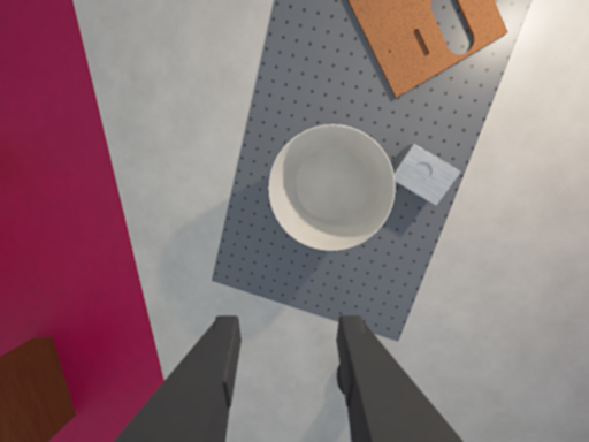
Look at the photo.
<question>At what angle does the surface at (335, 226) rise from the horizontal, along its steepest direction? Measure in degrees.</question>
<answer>75</answer>
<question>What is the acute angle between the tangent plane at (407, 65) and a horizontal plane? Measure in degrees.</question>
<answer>0</answer>
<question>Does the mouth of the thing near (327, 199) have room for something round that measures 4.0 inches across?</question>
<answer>yes</answer>
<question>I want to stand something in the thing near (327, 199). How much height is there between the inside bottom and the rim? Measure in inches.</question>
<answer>4.4</answer>
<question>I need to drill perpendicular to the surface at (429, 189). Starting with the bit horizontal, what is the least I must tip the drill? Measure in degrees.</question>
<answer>90</answer>
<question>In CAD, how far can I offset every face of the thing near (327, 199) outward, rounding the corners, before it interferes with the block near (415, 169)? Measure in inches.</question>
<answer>0.7</answer>
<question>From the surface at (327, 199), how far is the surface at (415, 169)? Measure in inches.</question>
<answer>6.0</answer>
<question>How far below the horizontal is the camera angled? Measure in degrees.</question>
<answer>77</answer>
